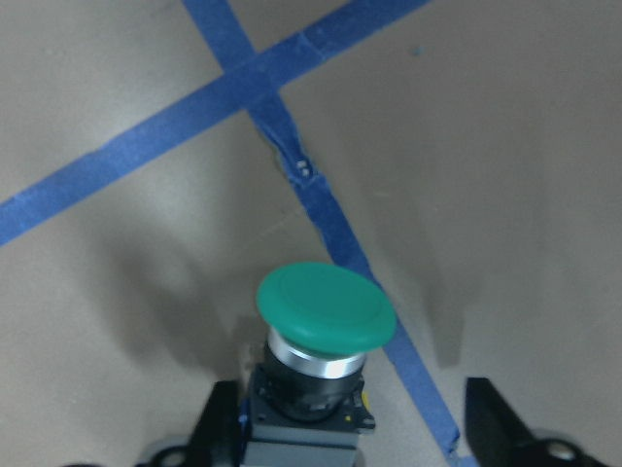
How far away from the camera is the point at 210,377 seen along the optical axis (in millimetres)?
155

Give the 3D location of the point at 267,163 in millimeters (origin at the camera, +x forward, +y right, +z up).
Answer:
(131, -13, 21)

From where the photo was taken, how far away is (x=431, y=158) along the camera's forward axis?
13.5 cm

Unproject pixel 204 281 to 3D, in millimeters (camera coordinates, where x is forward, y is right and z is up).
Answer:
(143, -35, -15)

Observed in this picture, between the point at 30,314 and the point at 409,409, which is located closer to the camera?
the point at 30,314

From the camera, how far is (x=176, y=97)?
12.3cm

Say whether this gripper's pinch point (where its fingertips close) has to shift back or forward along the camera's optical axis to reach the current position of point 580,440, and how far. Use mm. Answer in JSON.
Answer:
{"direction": "forward", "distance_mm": 20}

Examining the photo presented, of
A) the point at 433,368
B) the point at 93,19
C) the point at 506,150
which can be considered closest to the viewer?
the point at 93,19

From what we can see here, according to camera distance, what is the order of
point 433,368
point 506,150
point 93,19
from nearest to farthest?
1. point 93,19
2. point 506,150
3. point 433,368

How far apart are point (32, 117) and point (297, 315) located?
3.51 inches

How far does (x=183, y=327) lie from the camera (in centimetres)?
14.7

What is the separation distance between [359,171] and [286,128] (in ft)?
0.082

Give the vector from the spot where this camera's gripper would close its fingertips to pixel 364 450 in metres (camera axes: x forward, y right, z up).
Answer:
(0.013, 0.007, -0.025)

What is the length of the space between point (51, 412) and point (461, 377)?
0.145 metres

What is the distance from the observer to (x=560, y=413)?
174 mm

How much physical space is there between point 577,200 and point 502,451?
0.263 feet

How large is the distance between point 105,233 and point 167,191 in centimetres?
2.3

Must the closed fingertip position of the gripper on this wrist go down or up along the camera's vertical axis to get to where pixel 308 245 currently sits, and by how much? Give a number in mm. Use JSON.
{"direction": "up", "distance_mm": 54}

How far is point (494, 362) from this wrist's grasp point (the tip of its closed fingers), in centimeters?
5.4

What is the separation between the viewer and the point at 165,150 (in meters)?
0.127

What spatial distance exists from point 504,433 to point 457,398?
4.1cm

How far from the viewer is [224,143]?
0.420 feet

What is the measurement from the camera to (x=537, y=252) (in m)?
0.149

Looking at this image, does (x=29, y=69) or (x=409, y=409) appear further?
(x=409, y=409)

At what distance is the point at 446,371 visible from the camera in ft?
0.534

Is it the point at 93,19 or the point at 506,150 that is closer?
the point at 93,19

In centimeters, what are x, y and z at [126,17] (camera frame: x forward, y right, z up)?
(11.5, -4.8, 5.6)
